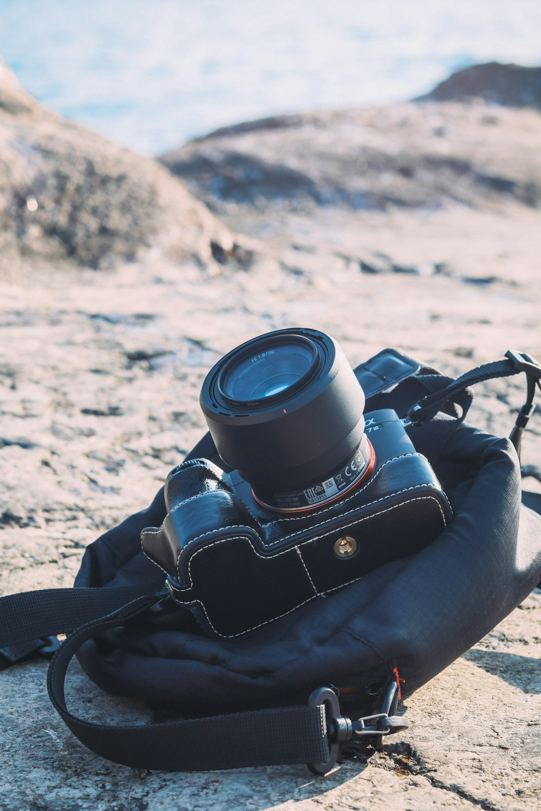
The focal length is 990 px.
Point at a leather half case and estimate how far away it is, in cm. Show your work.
Position in the image: (290, 547)
Opposite edges: (163, 569), (440, 491)
Size in pixels = √((440 - 163)² + (569 - 491)²) = 288 px
Real size ≈ 12.7 cm
Depth = focal length × real size / size in pixels = 990 × 12.7 / 288 = 43.7 cm
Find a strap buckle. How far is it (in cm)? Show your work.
Position in the image: (352, 727)
Opposite edges: (307, 763), (401, 715)
Size in pixels = √((401 - 307)² + (763 - 715)²) = 106 px
Real size ≈ 4.1 cm
Depth = focal length × real size / size in pixels = 990 × 4.1 / 106 = 38.3 cm
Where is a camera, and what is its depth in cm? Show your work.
Position in the image: (290, 487)
Opposite edges: (199, 623), (397, 353)
Size in pixels = √((397 - 199)² + (623 - 353)²) = 335 px
Real size ≈ 14.8 cm
Depth = focal length × real size / size in pixels = 990 × 14.8 / 335 = 43.7 cm
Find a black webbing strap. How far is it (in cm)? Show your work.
Position in the image: (193, 733)
Opposite edges: (47, 687), (327, 757)
Size in pixels = √((327 - 47)² + (757 - 687)²) = 289 px
Real size ≈ 11.2 cm
Depth = focal length × real size / size in pixels = 990 × 11.2 / 289 = 38.4 cm
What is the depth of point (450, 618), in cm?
41.3
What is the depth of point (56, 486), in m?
0.61
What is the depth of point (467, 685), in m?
0.45
